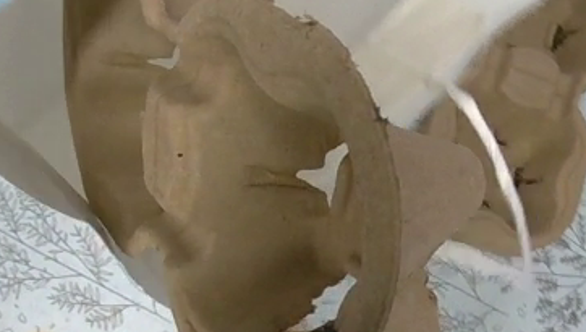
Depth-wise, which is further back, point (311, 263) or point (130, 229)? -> Point (130, 229)
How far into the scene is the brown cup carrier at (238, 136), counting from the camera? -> 0.173m
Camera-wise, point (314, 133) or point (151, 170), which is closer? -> Point (314, 133)
